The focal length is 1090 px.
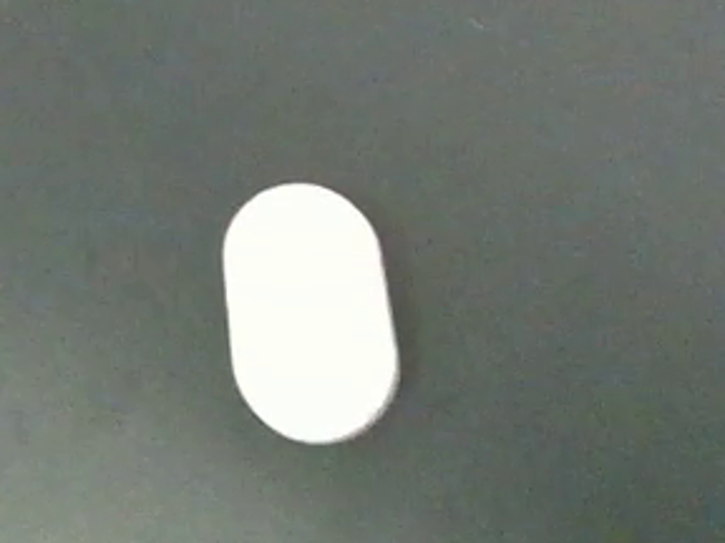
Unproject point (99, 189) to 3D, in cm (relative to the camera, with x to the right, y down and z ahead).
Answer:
(-7.7, -2.4, 31.5)

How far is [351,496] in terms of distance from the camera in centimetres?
27.7

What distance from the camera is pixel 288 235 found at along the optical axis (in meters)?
0.30

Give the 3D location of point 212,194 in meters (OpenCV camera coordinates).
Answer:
(-0.044, -0.022, 0.312)

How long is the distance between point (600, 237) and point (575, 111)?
1.61 inches

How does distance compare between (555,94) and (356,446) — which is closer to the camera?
(356,446)

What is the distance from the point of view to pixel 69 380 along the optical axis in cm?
29.1

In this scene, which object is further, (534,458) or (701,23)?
(701,23)

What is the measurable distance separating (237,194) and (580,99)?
104 millimetres

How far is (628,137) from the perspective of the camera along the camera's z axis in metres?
0.32

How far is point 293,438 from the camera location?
11.04 inches

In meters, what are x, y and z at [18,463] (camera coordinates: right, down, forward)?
(-0.090, 0.050, 0.282)

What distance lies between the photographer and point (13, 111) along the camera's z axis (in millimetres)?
327

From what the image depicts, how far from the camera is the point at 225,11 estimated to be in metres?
0.34

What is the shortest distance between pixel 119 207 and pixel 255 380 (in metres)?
0.07

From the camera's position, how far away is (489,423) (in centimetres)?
28.3

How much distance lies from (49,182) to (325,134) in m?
0.08

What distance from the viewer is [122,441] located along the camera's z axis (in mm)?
284

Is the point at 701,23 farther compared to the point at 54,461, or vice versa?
the point at 701,23

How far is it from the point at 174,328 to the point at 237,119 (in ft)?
0.22

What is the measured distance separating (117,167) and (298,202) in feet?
0.19
